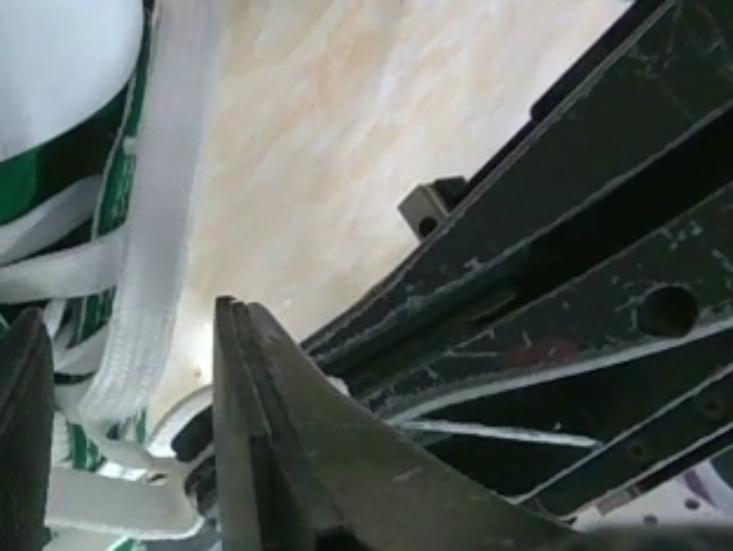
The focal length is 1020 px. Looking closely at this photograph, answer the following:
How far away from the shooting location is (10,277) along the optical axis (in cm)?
15.3

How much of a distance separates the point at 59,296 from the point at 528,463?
0.340 ft

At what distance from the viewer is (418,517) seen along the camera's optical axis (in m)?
0.082

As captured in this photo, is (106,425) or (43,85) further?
(106,425)

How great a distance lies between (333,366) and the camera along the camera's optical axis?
6.85 inches

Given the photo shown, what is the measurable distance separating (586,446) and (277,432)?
120 mm

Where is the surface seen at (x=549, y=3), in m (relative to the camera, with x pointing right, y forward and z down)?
(0.084, 0.500, -0.129)

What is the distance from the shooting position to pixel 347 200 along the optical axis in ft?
1.423

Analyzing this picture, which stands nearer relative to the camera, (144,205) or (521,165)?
(144,205)

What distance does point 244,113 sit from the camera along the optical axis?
0.299m

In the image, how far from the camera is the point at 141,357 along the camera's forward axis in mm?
161

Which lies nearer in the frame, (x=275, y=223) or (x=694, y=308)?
(x=694, y=308)

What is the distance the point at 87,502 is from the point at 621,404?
100 mm

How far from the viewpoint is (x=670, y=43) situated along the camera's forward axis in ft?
0.579

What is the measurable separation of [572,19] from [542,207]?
40.0 centimetres

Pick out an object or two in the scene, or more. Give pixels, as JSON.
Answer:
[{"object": "white lace strand", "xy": [144, 507]}]

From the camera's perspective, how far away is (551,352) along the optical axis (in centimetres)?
17.3

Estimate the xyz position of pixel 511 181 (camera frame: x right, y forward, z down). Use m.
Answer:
(0.024, 0.181, -0.016)
